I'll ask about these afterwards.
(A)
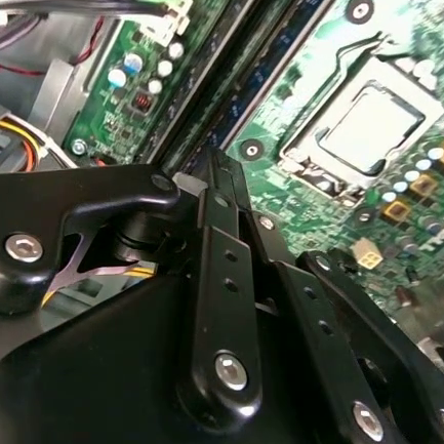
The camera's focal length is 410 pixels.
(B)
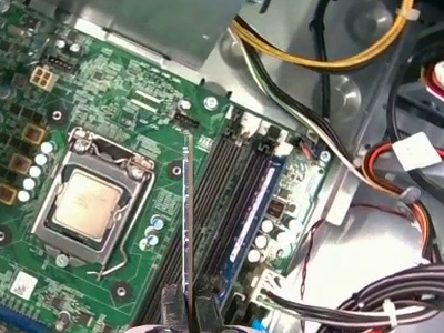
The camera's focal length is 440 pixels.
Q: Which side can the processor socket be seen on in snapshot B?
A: left
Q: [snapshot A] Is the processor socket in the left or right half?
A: right
